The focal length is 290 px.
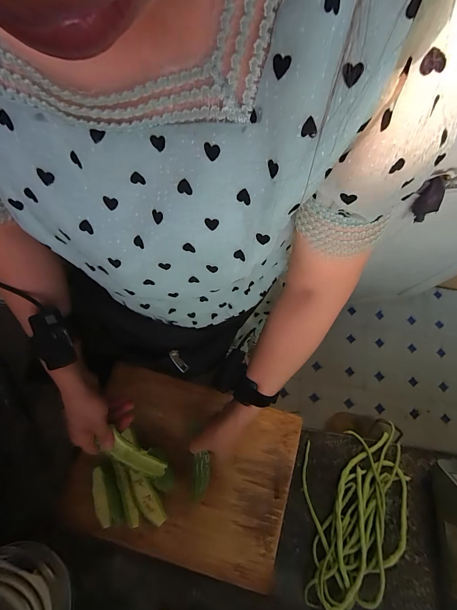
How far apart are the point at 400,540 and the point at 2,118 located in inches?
29.27

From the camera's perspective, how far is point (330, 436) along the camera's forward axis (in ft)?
1.844

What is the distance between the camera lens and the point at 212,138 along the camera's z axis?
6.78 inches

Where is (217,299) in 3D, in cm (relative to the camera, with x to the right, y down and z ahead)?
(-1.4, -0.7, 36.3)

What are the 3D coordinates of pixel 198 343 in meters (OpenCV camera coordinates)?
(-0.046, 0.061, 0.455)

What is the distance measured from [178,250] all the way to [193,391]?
0.389 meters

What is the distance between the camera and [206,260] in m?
0.240

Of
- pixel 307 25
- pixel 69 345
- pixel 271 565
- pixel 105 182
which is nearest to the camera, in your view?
pixel 307 25

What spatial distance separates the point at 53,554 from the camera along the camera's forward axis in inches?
17.89

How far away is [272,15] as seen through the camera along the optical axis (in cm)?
13.7

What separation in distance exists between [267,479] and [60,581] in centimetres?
34.8

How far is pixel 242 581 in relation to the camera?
46.3cm

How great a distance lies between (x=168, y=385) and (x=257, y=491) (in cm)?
24.2

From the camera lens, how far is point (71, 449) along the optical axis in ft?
1.708

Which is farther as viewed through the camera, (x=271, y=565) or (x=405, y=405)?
(x=405, y=405)

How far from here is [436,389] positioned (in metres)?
1.310

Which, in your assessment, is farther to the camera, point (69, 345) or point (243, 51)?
point (69, 345)

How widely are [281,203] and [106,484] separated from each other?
51.6cm

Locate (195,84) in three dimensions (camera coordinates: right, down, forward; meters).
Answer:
(-0.018, -0.123, 0.161)

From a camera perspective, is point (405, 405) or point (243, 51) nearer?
point (243, 51)

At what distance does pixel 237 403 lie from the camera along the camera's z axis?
1.350 ft

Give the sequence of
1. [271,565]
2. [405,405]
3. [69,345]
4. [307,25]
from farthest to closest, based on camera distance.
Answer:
[405,405], [271,565], [69,345], [307,25]

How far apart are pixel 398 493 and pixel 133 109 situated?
26.92 inches
